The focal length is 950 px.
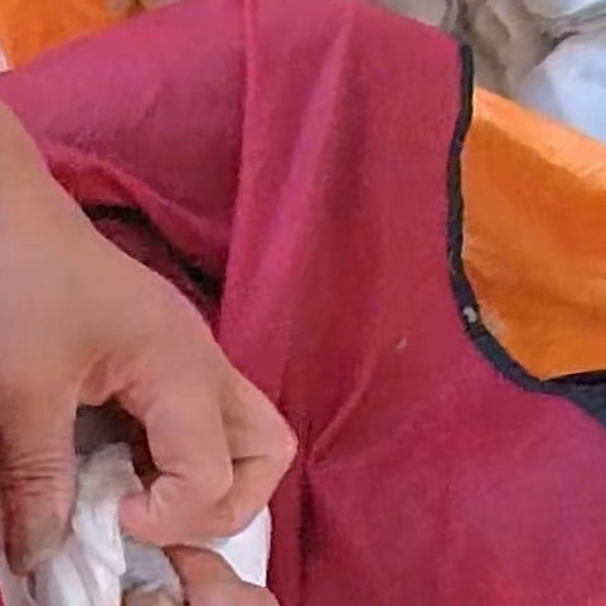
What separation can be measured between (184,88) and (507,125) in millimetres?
234

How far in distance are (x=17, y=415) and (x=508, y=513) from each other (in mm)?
219

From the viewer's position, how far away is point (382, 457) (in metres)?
0.440

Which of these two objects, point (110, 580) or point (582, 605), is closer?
point (110, 580)

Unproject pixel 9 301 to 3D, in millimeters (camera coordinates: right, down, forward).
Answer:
(-89, -1, 295)

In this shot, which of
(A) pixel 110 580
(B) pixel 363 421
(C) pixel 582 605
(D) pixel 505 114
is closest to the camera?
(A) pixel 110 580

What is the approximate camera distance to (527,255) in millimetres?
620

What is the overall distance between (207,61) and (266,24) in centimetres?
3.6

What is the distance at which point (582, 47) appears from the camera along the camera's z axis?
719 millimetres

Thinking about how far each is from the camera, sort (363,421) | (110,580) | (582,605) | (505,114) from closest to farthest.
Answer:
(110,580), (582,605), (363,421), (505,114)

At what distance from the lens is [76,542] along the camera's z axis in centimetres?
29.8

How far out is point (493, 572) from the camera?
1.274 feet

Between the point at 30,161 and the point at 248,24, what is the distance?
19.6cm

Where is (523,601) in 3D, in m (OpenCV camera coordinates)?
(0.088, 0.118, 0.378)

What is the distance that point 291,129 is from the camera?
0.459m

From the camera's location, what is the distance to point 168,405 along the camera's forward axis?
0.964 feet

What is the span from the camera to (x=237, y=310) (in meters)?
0.449

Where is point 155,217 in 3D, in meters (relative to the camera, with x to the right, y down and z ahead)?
(-0.068, -0.041, 0.446)

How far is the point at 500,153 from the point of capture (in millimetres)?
592

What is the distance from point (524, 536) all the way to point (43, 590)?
7.81 inches

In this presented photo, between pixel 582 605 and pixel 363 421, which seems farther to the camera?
pixel 363 421

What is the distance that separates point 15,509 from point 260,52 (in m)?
0.265
